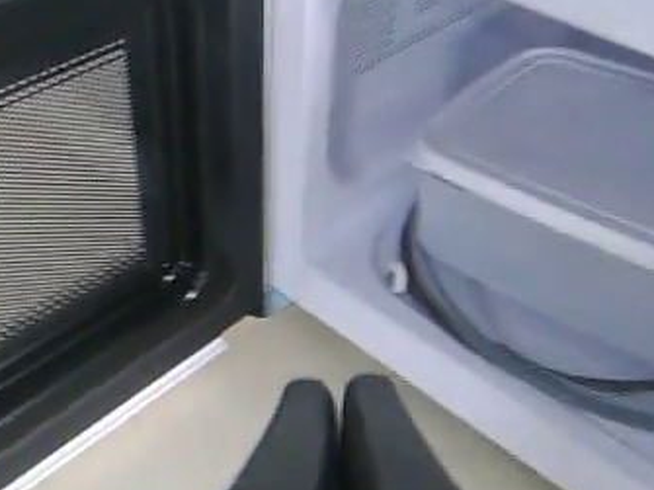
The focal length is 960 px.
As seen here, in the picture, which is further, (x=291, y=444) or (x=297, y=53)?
(x=297, y=53)

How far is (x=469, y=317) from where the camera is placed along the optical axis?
0.456 meters

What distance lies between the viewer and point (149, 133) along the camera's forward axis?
1.343 ft

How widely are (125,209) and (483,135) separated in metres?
0.169

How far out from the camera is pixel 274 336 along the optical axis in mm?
527

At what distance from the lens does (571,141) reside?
17.76 inches

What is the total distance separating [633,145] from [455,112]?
0.085 m

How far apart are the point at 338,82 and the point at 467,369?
0.145 meters

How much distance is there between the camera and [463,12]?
0.541m

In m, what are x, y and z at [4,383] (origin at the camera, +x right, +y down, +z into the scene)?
(-0.139, 0.059, 0.425)

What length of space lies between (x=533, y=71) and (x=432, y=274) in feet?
0.411

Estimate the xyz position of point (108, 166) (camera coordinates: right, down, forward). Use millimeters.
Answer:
(-92, -33, 405)

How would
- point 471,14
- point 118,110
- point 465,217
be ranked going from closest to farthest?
point 118,110 → point 465,217 → point 471,14

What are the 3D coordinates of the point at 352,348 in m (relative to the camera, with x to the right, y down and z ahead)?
(0.014, 0.056, 0.522)

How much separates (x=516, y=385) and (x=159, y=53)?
210 millimetres

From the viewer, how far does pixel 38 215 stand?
0.392 meters

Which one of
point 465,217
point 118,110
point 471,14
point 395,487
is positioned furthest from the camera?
point 471,14

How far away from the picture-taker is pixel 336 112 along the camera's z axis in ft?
1.516

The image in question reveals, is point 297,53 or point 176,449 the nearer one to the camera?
point 297,53

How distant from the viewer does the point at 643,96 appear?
484 mm

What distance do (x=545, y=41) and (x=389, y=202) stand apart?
0.131 m

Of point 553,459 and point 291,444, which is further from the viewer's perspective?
point 553,459

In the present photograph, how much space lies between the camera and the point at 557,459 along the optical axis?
0.418 meters
